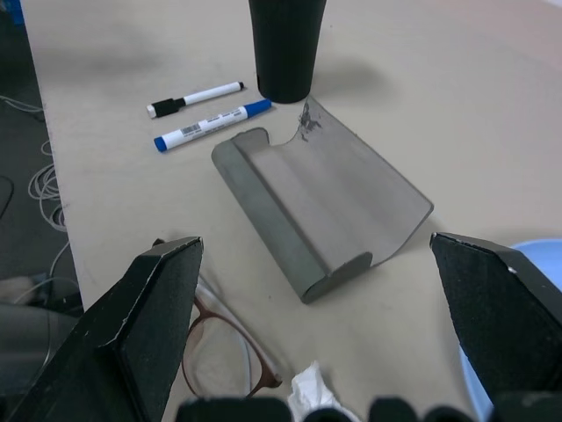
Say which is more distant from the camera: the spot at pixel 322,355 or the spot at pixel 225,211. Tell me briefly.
The more distant is the spot at pixel 225,211.
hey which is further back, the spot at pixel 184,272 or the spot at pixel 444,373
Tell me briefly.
The spot at pixel 444,373.
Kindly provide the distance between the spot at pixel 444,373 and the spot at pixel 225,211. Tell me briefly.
It comes to 17.2 centimetres.
